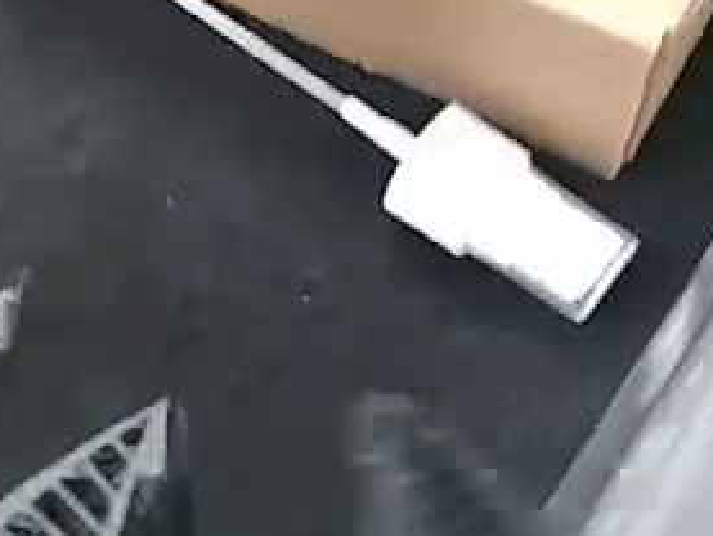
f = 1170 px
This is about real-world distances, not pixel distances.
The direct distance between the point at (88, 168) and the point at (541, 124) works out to 88 mm.
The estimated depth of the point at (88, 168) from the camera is 229 mm.
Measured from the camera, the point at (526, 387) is 207 mm away.
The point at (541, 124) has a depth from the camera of 212 mm.
